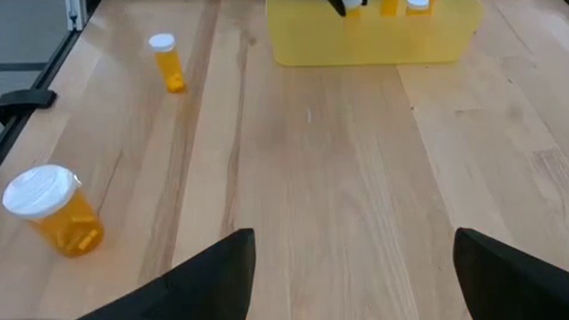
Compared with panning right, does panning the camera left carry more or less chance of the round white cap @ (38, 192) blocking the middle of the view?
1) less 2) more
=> 2
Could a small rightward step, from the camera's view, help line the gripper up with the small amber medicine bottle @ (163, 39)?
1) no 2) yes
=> 1
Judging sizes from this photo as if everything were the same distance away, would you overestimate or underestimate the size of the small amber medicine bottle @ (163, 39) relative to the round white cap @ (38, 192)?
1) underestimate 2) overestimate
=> 1
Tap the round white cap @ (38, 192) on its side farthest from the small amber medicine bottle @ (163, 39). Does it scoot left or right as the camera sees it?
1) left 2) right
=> 2
